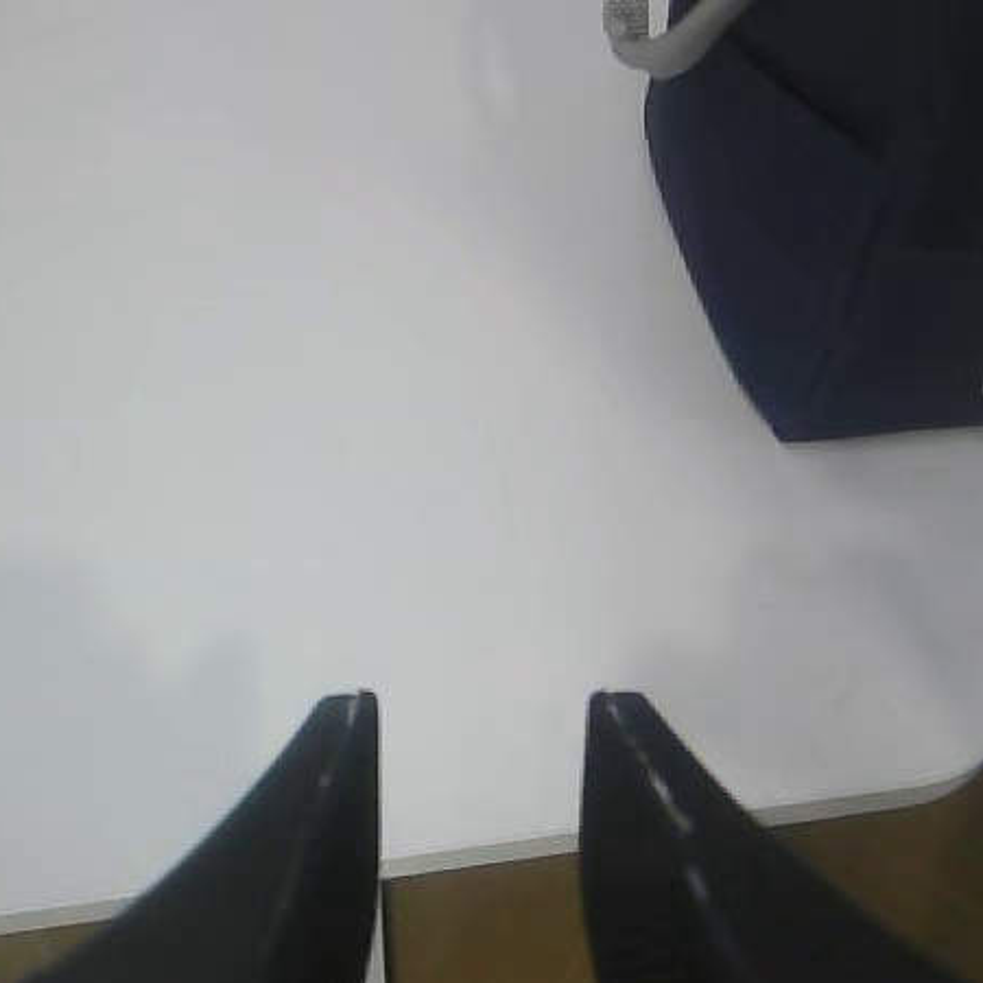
[request] Compute the up-down displacement of the lunch bag near (898, 197) from the gripper's pointing axis in the gripper's frame. [cm] Answer in a sentence.
[reply] According to the wrist camera, the lunch bag near (898, 197) sits relative to the claw's center line at 3.8 cm up.
[request] What's the approach-axis offset to the lunch bag near (898, 197) from the fingertips (cm)? Answer in a sentence.
[reply] The along-axis distance from the fingertips to the lunch bag near (898, 197) works out to 23.3 cm.
[request] Does the lunch bag near (898, 197) lie left or right of the jaws? Answer in a sentence.
[reply] The lunch bag near (898, 197) is positioned to the gripper's right.
